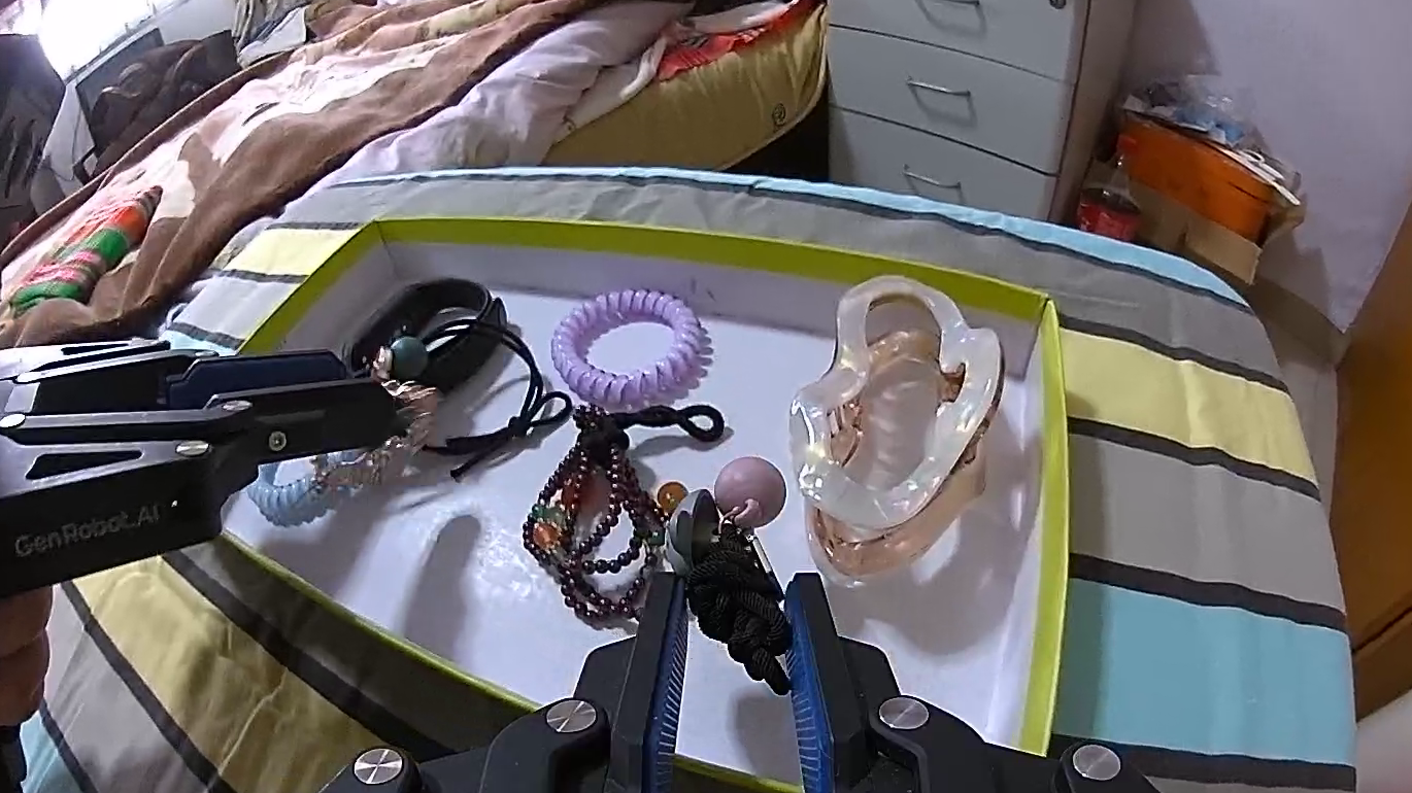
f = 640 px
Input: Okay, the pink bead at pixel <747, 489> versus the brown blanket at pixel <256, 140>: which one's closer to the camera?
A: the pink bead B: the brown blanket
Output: A
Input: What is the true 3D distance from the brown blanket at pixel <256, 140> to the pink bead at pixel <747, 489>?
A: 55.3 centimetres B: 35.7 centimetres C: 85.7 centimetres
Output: C
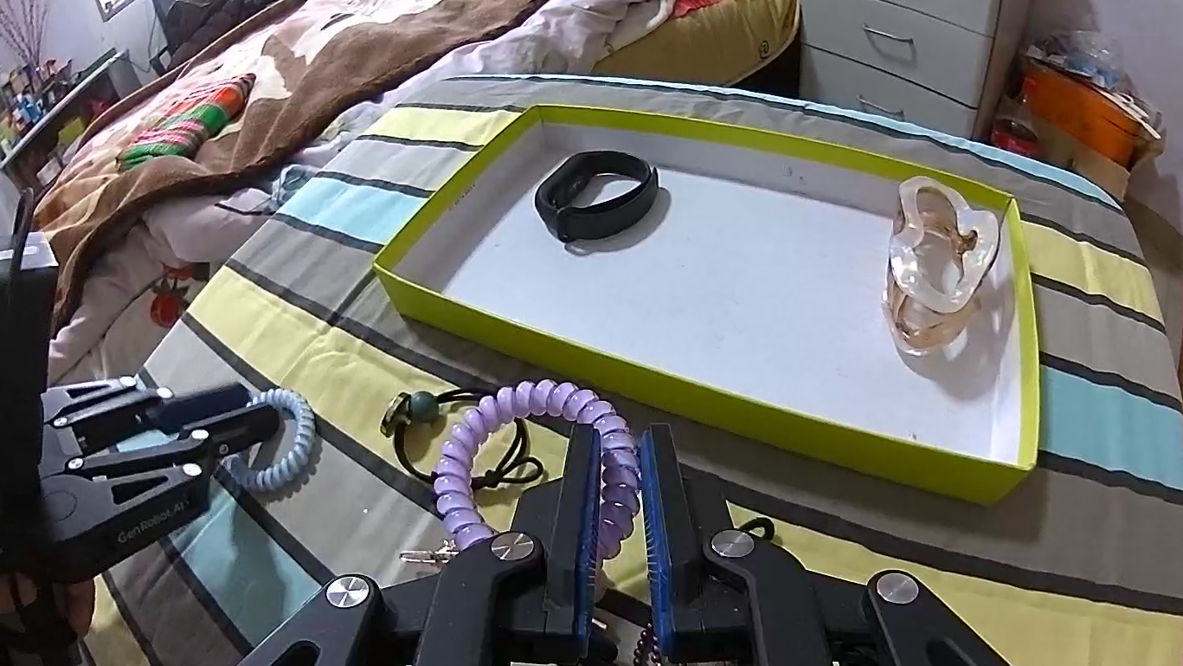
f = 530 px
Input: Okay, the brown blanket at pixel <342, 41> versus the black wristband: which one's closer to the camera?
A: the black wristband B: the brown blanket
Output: A
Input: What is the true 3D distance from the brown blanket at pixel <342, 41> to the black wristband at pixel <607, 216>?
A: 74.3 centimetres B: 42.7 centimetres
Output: A
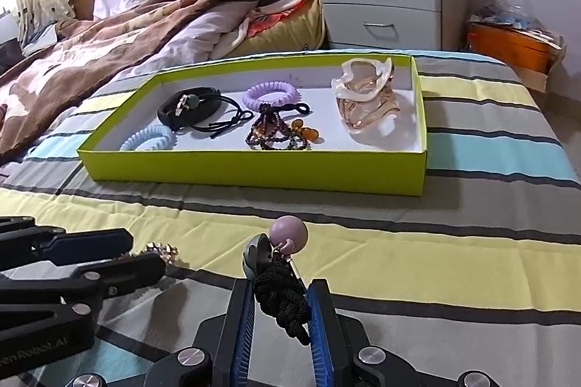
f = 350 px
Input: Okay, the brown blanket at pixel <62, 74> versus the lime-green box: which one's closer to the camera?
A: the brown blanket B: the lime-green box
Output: B
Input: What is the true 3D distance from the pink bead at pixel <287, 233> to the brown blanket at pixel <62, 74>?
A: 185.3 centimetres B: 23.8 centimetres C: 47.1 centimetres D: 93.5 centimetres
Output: D
